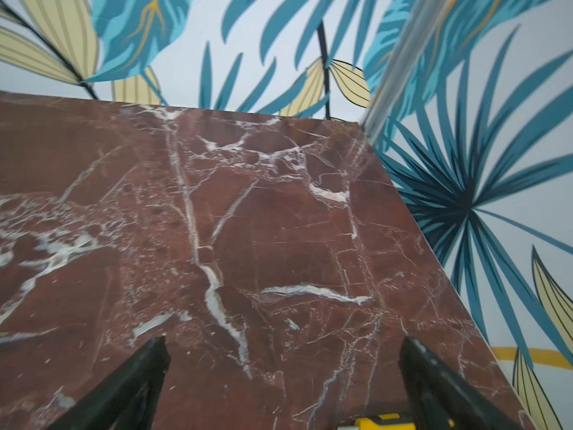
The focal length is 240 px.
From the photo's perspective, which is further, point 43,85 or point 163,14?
point 43,85

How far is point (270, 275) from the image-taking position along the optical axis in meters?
0.278

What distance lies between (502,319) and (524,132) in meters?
0.223

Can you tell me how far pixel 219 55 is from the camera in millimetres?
400

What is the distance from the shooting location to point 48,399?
0.181 meters

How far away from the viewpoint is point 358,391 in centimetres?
23.1

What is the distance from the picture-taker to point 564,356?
27.1 cm

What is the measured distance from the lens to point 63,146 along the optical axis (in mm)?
317

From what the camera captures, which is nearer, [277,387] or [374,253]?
[277,387]

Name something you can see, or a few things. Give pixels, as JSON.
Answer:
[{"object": "yellow utility knife", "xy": [377, 422]}]

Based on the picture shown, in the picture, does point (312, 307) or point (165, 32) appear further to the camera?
point (165, 32)

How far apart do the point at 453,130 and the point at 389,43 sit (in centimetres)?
19.8

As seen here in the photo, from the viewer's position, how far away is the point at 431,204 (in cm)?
42.2

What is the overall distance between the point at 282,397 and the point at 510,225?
0.334 meters

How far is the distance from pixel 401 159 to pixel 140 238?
0.467 meters

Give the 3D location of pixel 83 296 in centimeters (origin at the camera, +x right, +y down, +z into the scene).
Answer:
(-19.1, 7.1, 22.4)

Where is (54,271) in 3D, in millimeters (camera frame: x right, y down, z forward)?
(-226, 51, 231)

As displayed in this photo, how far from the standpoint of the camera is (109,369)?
0.199 metres
